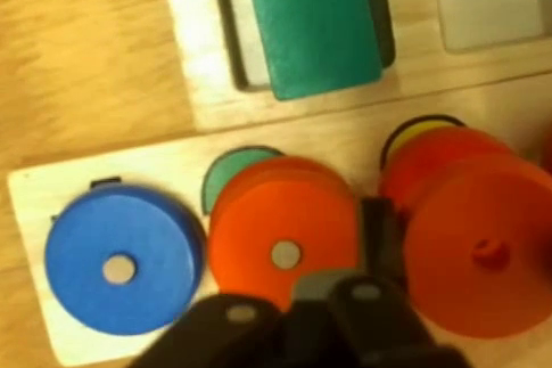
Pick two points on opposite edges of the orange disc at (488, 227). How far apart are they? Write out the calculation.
Real size ≈ 3.6 cm
Opposite edges: (474, 158), (512, 335)
Apparent size = sqrt((512 - 474)^2 + (335 - 158)^2) = 181 px
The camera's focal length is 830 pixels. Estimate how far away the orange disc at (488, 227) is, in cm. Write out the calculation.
Depth = focal length * real size / apparent size = 830 * 3.6 / 181 = 16.5 cm
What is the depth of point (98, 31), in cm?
21.2
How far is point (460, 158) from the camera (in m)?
0.176
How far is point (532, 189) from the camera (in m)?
0.162
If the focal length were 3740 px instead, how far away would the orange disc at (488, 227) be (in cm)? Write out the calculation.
Depth = focal length * real size / apparent size = 3740 * 3.6 / 181 = 74.4 cm
